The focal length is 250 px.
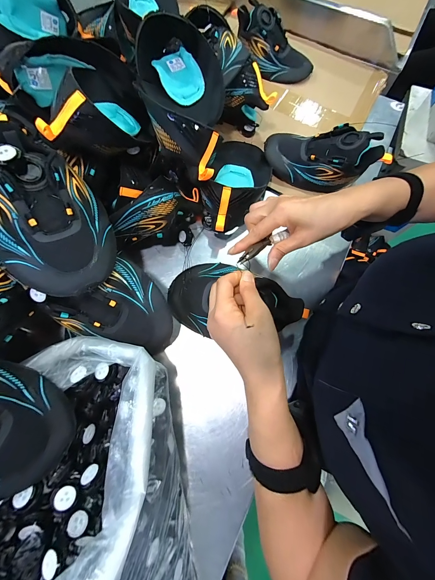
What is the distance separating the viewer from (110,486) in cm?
28.3

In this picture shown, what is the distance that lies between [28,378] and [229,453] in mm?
268

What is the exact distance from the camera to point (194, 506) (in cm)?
36.8

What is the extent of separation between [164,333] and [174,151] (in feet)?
0.851

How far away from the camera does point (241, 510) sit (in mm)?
368

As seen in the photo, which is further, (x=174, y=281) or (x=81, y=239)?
(x=174, y=281)

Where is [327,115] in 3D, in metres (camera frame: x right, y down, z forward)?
(0.245, -0.391, 0.499)

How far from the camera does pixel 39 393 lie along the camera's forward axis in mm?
300

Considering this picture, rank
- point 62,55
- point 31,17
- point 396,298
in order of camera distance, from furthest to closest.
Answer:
point 31,17 → point 62,55 → point 396,298

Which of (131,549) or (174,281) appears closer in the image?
(131,549)

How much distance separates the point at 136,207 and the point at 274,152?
0.917 ft

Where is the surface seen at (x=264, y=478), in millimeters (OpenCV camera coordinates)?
(48, 183, 280)

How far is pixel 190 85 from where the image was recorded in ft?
1.254

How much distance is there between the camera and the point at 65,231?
0.293 m

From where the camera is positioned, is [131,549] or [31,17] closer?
[131,549]

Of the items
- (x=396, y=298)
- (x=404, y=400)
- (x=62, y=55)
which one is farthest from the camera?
(x=62, y=55)

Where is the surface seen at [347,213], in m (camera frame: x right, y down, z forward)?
(0.147, -0.089, 0.268)

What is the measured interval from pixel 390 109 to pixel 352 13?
230 millimetres

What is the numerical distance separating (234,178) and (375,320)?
345mm

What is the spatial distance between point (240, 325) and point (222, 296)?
0.040 metres

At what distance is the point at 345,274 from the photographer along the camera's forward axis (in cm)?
49.7

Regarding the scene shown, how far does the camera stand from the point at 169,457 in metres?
0.326

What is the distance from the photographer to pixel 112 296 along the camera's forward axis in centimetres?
33.3
